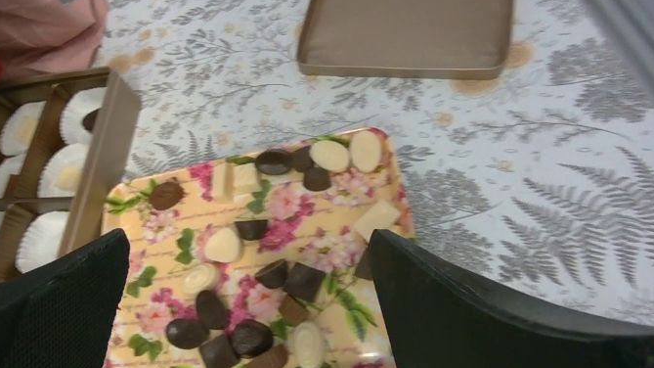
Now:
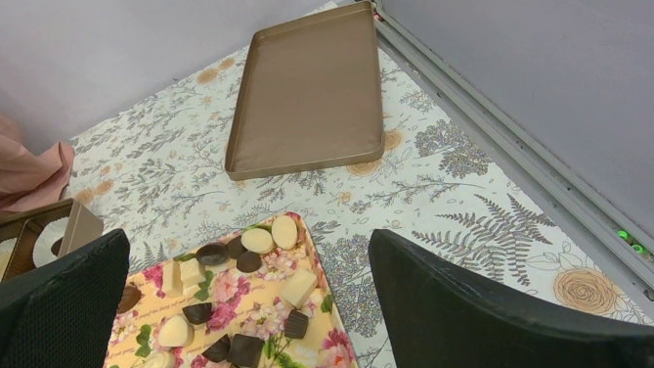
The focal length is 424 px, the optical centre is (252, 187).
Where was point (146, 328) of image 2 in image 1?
[188, 232]
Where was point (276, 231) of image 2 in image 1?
[355, 148]
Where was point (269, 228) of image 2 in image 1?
[346, 143]
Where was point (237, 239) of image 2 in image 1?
[305, 149]
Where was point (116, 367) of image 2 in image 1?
[153, 269]
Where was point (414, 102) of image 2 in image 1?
[556, 8]
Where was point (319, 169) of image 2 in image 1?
[414, 78]
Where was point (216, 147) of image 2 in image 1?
[285, 27]
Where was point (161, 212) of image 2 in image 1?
[212, 99]
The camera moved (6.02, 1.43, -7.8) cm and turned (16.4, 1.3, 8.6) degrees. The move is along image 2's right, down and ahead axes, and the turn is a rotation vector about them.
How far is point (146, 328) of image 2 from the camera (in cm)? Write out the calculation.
Match in image 1: (188, 232)
Lens distortion: small
Without the rotation = (188, 232) rotated by (-16.4, -1.3, -8.6) degrees = (190, 373)
Disparity in y = 373 - 328 = 45 px
Pixels from centre = 373 - 187 = 186 px
Depth = (focal length * move down - pixels from centre * move ahead) / disparity = (424 * 1.43 - 186 * (-7.8)) / 45 = (606.32 - (-1450.8)) / 45 = 2057.12 / 45 = 45.7 cm
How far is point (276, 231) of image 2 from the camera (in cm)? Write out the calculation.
Match in image 1: (355, 148)
Lens distortion: small
Without the rotation = (355, 148) rotated by (-16.4, -1.3, -8.6) degrees = (348, 255)
Disparity in x = 348 - 276 = 72 px
Pixels from centre = 348 - 252 = 96 px
Depth = (focal length * move right - pixels from centre * move ahead) / disparity = (424 * 6.02 - 96 * (-7.8)) / 72 = (2552.48 - (-748.8)) / 72 = 3301.28 / 72 = 45.9 cm
